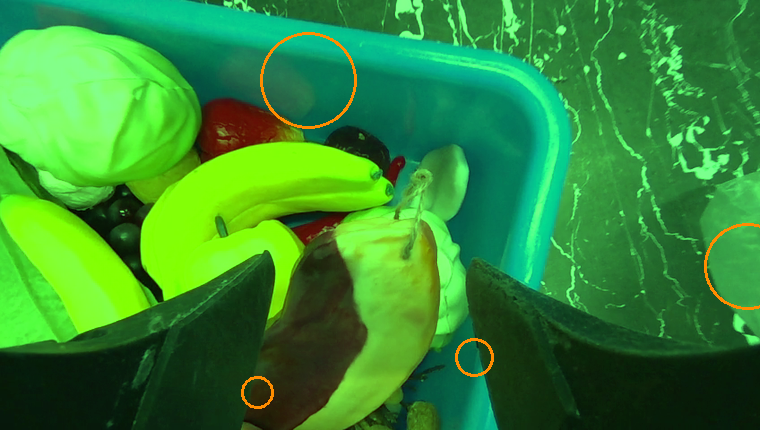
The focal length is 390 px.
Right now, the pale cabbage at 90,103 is 15.7 cm from the gripper tips.
